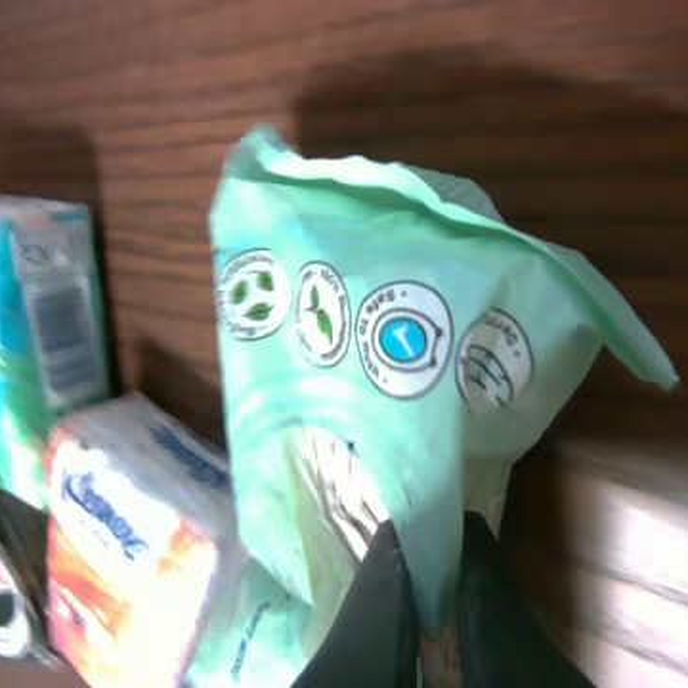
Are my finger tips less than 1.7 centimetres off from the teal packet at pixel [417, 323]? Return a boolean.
false
